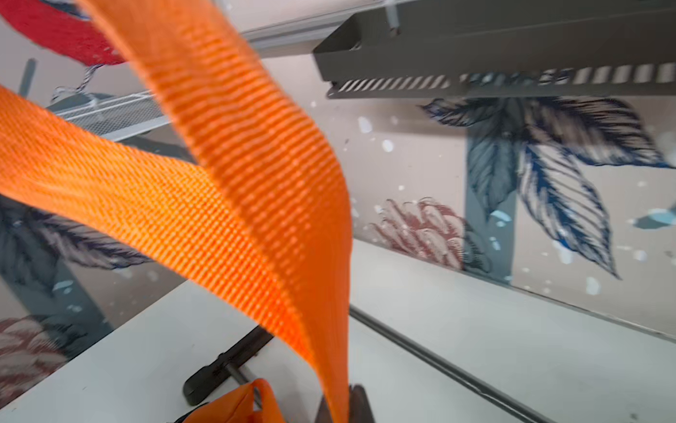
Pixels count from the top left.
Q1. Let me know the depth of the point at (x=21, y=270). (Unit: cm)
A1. 58.5 centimeters

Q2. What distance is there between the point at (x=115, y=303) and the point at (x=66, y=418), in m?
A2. 0.246 meters

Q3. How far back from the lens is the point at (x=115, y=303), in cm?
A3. 70.7 centimeters

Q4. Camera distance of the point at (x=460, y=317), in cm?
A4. 51.5 centimeters

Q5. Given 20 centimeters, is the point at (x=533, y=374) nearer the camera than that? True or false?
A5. false

